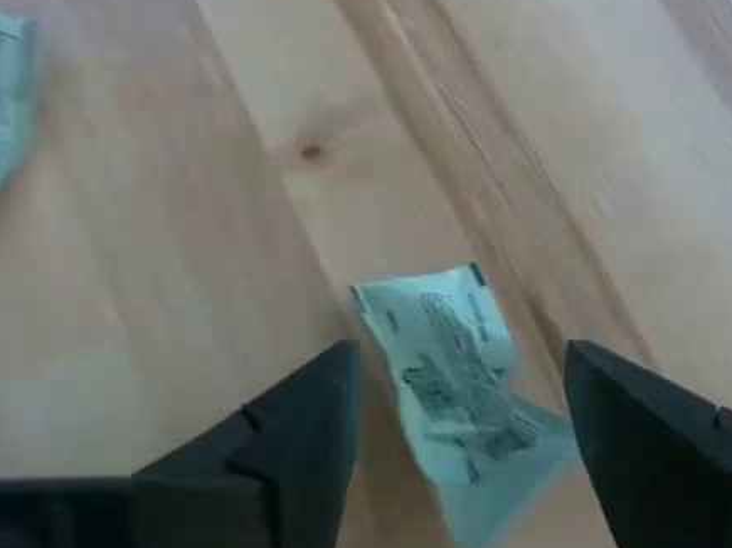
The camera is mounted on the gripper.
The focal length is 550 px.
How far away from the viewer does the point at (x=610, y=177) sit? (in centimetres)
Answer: 13.1 centimeters
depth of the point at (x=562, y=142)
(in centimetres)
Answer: 13.4 centimeters
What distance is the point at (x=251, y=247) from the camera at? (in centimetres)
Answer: 12.9 centimeters
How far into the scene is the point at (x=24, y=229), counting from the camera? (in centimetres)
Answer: 13.1 centimeters
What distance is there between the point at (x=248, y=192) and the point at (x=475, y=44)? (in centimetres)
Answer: 6.9 centimeters
